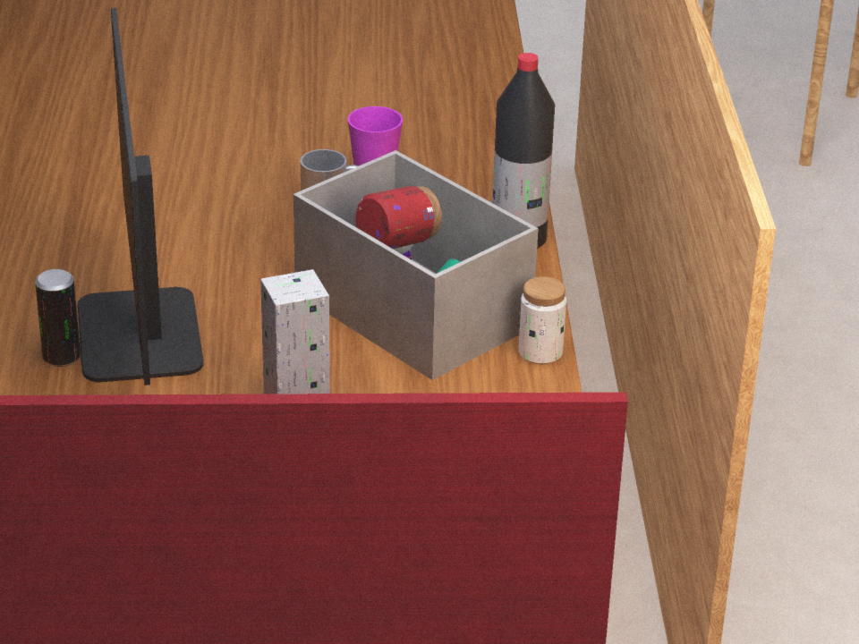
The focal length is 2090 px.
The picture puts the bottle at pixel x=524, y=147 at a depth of 10.3 ft.
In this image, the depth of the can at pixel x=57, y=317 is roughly 9.5 ft.
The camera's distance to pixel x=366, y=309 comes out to 9.8 ft.
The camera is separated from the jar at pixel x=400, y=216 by 9.7 ft.
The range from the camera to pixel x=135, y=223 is 8.6 ft.
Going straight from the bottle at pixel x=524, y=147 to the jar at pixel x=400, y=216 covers 0.9 ft.
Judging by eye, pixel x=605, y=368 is 13.4 ft from the camera.
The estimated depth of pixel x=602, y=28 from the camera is 13.9 ft.
